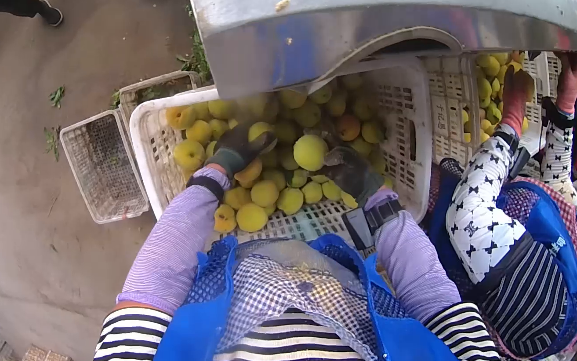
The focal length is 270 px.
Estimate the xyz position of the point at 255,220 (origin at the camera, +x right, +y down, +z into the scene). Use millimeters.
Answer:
(-74, 90, 599)

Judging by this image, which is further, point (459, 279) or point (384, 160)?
point (384, 160)

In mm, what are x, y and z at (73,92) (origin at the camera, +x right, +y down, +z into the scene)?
(-1216, -492, 1116)

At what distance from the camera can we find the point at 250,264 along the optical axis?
259 millimetres

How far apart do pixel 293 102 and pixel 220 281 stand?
1.384 feet

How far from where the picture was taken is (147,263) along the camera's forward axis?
28.4 cm

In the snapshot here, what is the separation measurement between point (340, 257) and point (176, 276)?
0.731 ft

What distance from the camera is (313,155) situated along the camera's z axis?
457 millimetres

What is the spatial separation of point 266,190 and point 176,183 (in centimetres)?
19.1

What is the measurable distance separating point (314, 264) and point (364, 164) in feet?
0.729

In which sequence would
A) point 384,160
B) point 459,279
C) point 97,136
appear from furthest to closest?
point 97,136 → point 384,160 → point 459,279

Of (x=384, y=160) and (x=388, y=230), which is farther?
(x=384, y=160)

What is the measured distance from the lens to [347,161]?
1.378 feet

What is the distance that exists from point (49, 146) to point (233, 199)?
145.4 cm

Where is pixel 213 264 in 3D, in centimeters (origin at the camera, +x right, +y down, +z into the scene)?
(-8.5, 9.9, 29.3)

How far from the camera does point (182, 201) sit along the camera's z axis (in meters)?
0.372

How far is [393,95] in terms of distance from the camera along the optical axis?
1.798 feet

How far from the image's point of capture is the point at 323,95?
57.6 centimetres

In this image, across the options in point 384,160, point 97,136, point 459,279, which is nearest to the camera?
point 459,279

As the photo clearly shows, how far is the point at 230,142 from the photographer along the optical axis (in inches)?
18.95

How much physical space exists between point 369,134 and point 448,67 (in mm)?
281

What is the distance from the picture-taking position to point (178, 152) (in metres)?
0.517
